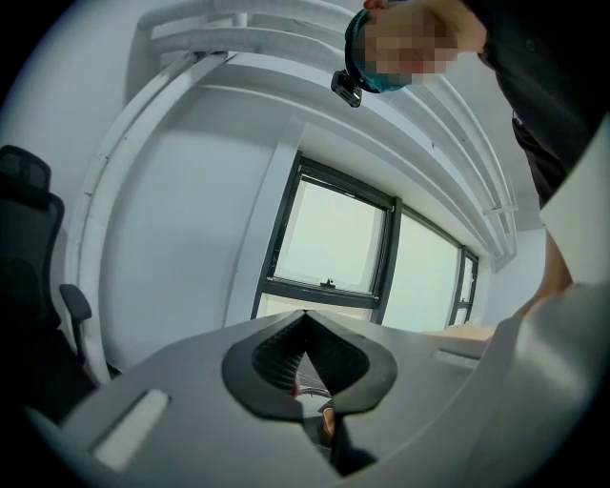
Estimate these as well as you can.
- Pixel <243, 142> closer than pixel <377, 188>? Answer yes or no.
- Yes
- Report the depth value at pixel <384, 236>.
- ~1.099 m
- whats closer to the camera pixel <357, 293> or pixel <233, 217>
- Pixel <233, 217>
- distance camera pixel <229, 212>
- ~0.543 m
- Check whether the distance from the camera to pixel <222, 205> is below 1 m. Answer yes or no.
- Yes
